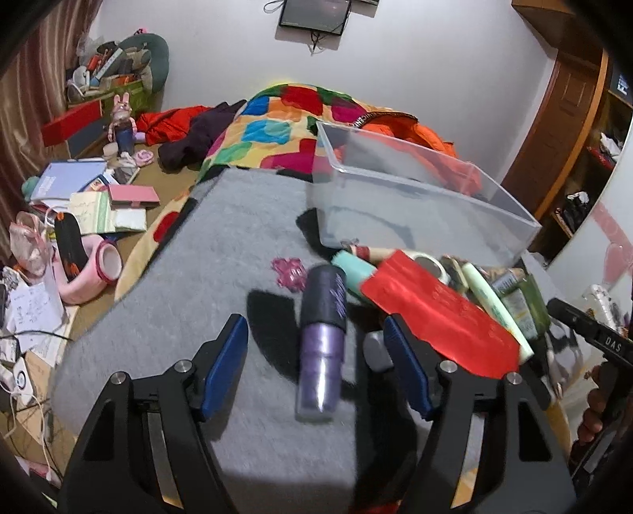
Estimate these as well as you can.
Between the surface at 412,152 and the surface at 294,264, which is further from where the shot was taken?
The surface at 412,152.

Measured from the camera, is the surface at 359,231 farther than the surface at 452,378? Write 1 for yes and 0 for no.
1

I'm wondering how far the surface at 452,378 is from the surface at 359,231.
Approx. 14.3 centimeters.

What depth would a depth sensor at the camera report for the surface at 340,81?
Approx. 136.1 centimeters.

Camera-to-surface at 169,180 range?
Approx. 65.0 centimeters.

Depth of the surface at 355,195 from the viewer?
Approx. 17.0 centimeters.

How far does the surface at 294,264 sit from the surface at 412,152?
Approx. 24.3 centimeters.

